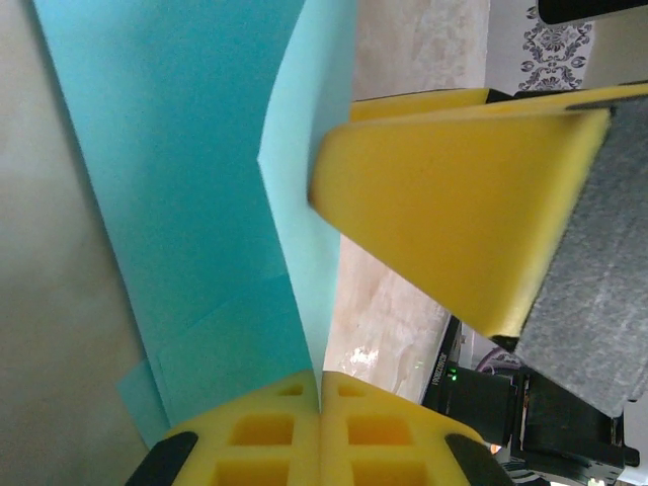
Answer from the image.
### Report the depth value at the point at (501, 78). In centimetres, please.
51.4 cm

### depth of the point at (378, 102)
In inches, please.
4.2 in

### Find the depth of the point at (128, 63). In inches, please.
2.4 in

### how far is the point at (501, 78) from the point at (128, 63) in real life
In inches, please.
22.1 in

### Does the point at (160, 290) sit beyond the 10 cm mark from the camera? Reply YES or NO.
NO

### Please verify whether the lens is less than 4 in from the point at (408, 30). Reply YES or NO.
NO

